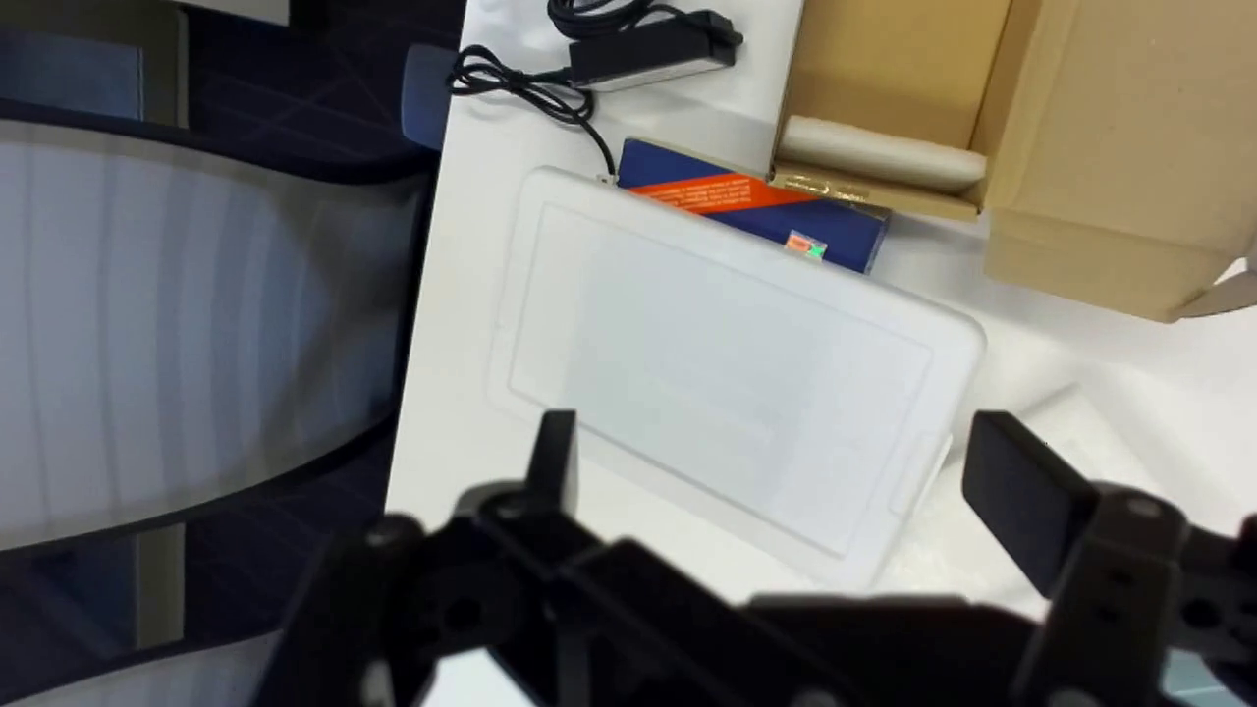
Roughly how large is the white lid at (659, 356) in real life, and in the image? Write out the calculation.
True size ≈ 32.8 cm
Edges: (502, 294), (936, 465)
Apparent size = √((936 - 502)² + (465 - 294)²) = 466 px
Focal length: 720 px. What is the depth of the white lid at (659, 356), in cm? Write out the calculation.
Depth = focal length · true size / apparent size = 720 · 32.8 / 466 = 50.7 cm
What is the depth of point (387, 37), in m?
1.58
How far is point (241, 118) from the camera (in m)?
1.86
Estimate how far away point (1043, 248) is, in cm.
38.3
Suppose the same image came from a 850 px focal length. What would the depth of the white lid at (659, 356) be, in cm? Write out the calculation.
Depth = focal length · true size / apparent size = 850 · 32.8 / 466 = 59.8 cm
